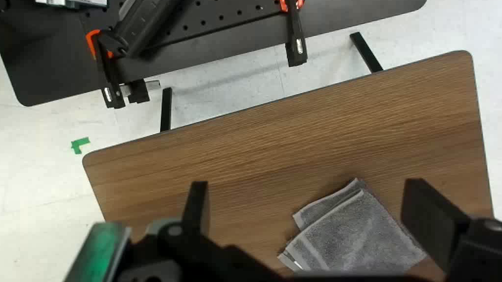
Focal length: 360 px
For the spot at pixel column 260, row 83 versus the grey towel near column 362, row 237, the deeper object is the spot at pixel column 260, row 83.
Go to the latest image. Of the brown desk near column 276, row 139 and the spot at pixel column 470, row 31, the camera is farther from the spot at pixel column 470, row 31.
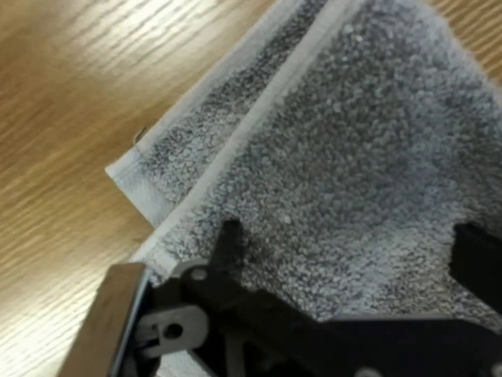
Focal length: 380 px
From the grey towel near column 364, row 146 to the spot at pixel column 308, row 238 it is 44 mm.
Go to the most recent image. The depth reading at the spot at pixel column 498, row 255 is 120 mm.
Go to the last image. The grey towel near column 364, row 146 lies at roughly 142 mm from the camera.
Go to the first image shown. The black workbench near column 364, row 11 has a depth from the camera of 555 mm.
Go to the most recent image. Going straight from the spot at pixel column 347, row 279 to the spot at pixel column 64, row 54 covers 151 mm.
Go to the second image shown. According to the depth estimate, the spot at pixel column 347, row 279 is 159 mm from the camera.
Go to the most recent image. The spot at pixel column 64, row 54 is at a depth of 168 mm.
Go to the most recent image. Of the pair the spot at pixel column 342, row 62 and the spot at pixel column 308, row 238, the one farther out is the spot at pixel column 308, row 238.
